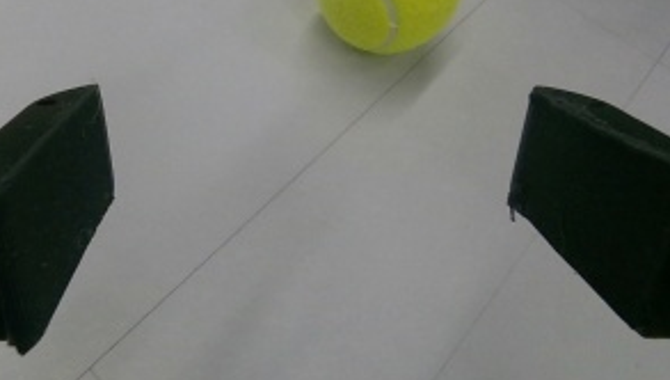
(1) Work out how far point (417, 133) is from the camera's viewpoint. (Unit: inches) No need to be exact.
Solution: 9 inches.
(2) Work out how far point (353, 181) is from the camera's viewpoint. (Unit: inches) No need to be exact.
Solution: 9 inches.
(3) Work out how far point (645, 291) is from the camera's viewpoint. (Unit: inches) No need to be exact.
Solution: 3 inches.
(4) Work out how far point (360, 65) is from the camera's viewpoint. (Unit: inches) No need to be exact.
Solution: 10 inches.
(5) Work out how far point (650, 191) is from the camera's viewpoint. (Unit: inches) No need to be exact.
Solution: 3 inches.
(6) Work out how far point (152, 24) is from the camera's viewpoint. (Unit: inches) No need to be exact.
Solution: 9 inches.
